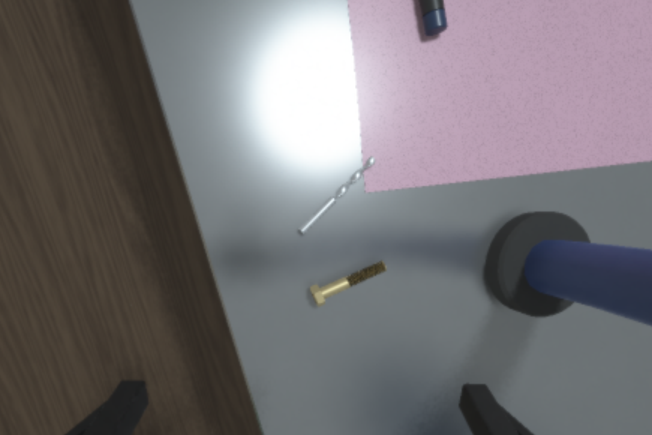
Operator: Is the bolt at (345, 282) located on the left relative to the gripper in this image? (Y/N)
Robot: N
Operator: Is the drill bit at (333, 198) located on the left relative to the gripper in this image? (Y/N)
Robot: N
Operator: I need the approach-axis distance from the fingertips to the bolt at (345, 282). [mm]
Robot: around 212mm
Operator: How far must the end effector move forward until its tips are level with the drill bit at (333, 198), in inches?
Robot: around 9.1in
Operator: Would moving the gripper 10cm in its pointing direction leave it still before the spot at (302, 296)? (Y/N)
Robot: Y
